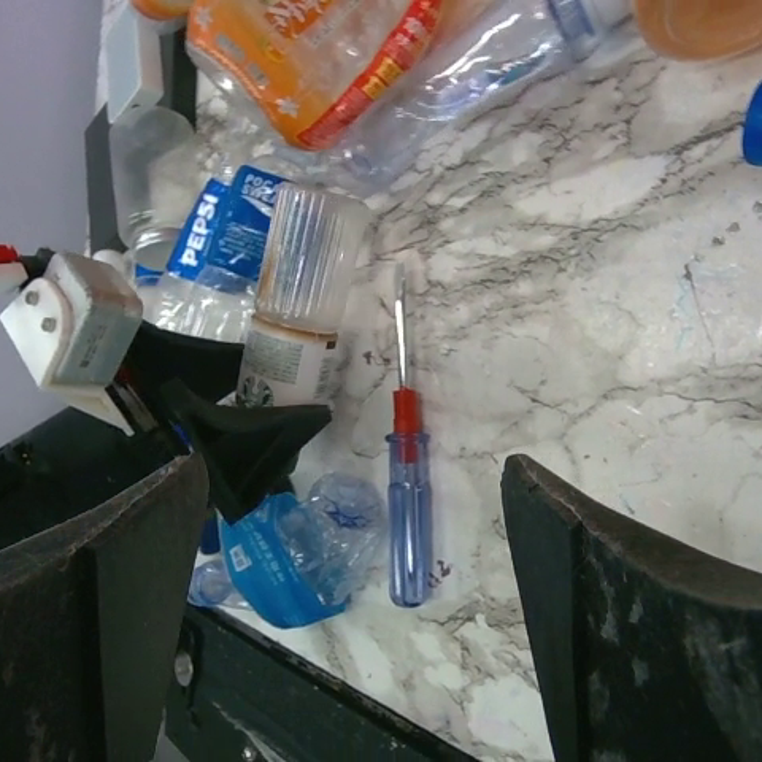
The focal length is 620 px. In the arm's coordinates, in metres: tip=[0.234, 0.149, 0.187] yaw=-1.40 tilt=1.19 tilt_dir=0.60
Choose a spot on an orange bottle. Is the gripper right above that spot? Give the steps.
Orange bottle: pixel (691, 30)
Going straight down, the gripper lands at: (650, 464)
Error right in the image ≈ 0.045 m
Error up in the image ≈ 0.158 m
Image right, in the arm's axes = (cos(yaw), sin(yaw)) = (cos(-1.40), sin(-1.40)) = (0.170, -0.985)
Image up, in the arm's axes = (-sin(yaw), cos(yaw)) = (0.985, 0.170)
Move = error right · image right + error up · image up = 0.045 · (0.170, -0.985) + 0.158 · (0.985, 0.170) = (0.163, -0.017) m
Goal = tip + move = (0.234, 0.149) + (0.163, -0.017) = (0.397, 0.132) m
Length of the move = √(0.163² + (-0.017)²) = 0.164 m
Lined up (within 0.02 m)? 0.164 ≥ 0.02, so no
